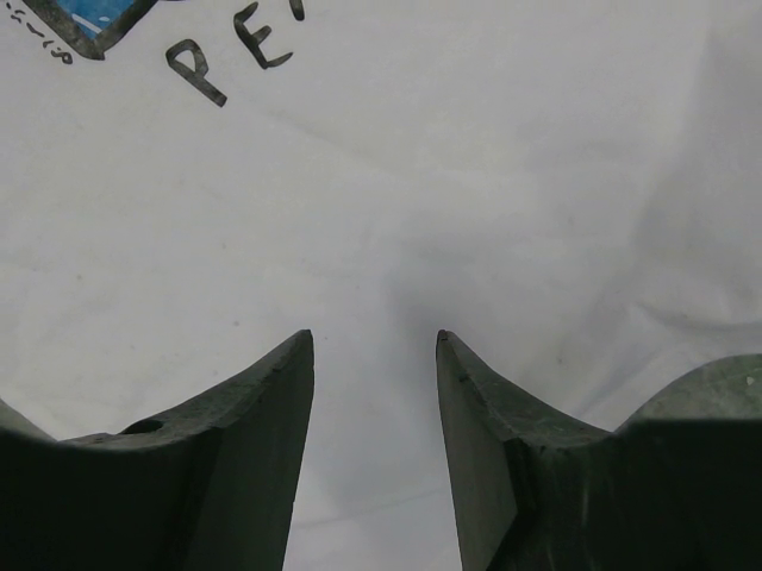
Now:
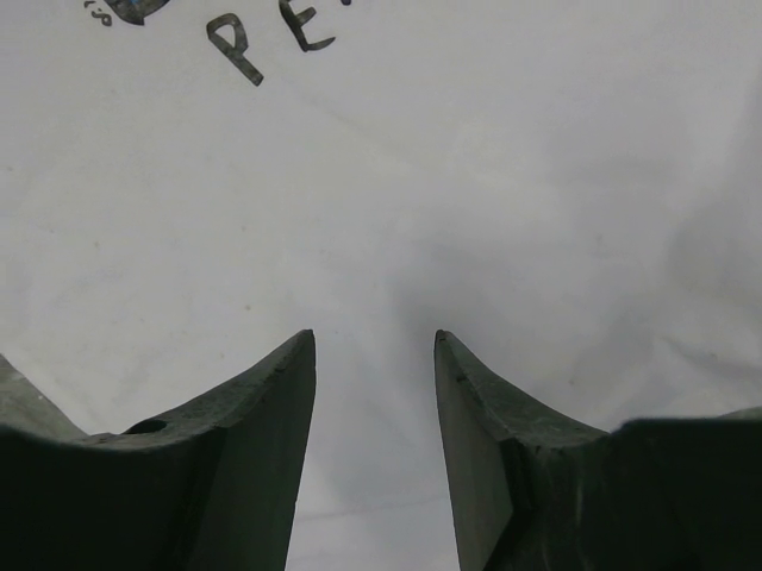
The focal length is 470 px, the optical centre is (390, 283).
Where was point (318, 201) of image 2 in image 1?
[293, 212]
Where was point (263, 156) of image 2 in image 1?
[235, 174]
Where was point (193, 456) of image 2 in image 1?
on the gripper
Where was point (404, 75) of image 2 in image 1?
[362, 82]
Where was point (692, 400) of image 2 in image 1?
[672, 361]
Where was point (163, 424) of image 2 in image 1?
on the gripper
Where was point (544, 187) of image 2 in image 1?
[508, 175]
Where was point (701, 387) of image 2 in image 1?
[679, 348]
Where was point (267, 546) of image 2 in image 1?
on the gripper
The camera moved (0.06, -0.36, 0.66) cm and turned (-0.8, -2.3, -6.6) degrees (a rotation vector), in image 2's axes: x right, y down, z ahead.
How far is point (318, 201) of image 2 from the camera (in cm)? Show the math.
In image 1: (293, 212)
Lens distortion: small
Corrected for the turn = (293, 212) rotated by (0.8, 2.3, 6.6) degrees = (321, 196)
Disparity in y = 196 - 201 = -5 px, too small to triangulate
Depth ≈ 20.7 cm
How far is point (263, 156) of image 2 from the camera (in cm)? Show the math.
In image 1: (235, 174)
Lens distortion: small
Corrected for the turn = (235, 174) rotated by (0.8, 2.3, 6.6) degrees = (269, 152)
Disparity in x = 269 - 263 = 6 px, too small to triangulate
Depth ≈ 20.0 cm
